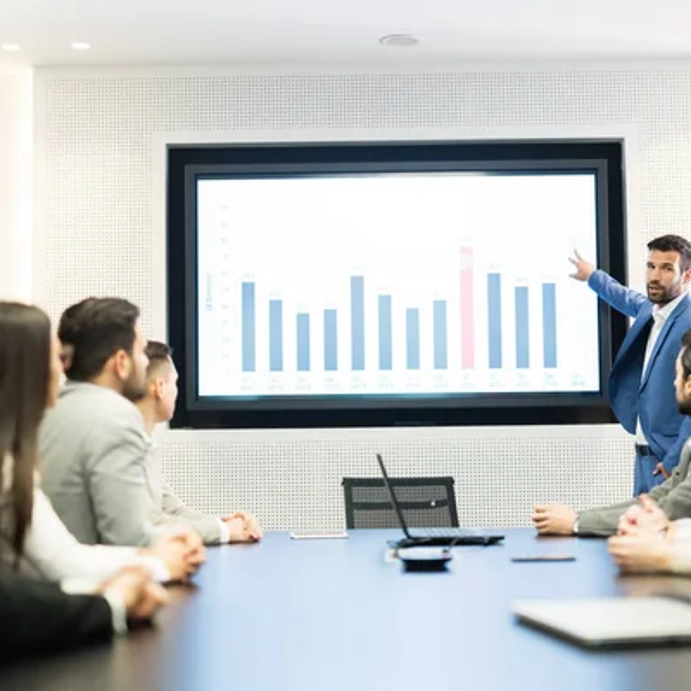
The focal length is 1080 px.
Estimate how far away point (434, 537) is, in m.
2.865
